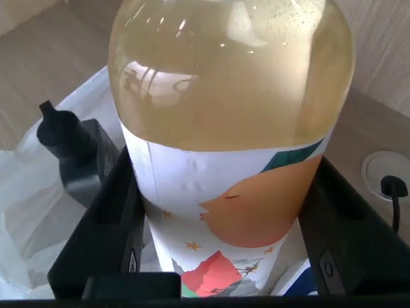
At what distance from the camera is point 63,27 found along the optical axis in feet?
1.576

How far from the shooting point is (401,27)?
0.841ft

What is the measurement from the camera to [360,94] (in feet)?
1.096

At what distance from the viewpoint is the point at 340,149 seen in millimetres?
316

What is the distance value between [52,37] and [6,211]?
34.3 cm

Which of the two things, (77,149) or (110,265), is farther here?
(77,149)

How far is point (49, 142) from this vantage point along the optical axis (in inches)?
7.07

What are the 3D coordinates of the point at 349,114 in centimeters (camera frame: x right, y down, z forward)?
(17.2, -4.7, 34.1)

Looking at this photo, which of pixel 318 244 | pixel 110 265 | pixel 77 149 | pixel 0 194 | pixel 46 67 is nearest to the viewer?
pixel 110 265

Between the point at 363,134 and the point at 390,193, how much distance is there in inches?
2.84

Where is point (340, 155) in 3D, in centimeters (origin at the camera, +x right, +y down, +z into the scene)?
(14.7, 0.1, 31.2)

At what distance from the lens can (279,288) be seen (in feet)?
0.803

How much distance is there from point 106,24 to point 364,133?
1.424 ft

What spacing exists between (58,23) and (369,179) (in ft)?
1.776

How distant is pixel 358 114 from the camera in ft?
1.109

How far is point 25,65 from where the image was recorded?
16.92 inches

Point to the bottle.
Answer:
(231,103)

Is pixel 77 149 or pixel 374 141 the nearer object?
pixel 77 149
